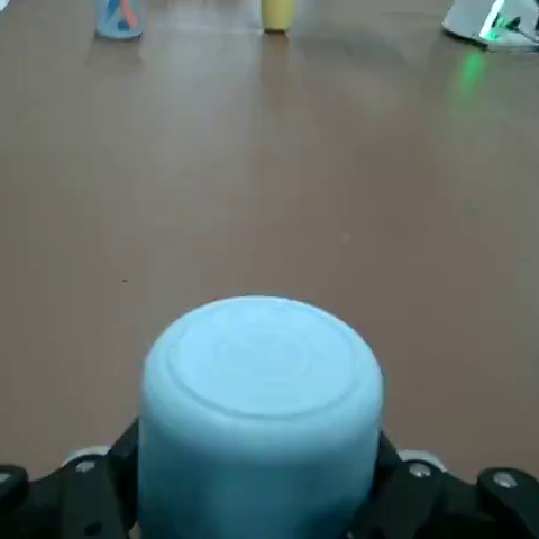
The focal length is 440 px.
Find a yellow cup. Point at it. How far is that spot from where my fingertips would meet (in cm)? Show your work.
Where the fingertips would meet: at (260, 417), depth ≈ 15.6 cm
Yellow cup: at (277, 17), depth ≈ 88.9 cm
Ahead = object depth − fingertip depth = 88.9 − 15.6 = 73.3 cm
Right of the fingertips ≈ -0.4 cm
Down from the fingertips ≈ -58.2 cm
Straight-line distance = √(ahead² + right² + down²) = √(73.3² + (-0.4)² + (-58.2)²) = 93.6 cm
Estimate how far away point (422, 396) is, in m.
0.339
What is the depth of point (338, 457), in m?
0.090
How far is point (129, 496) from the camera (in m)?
0.118
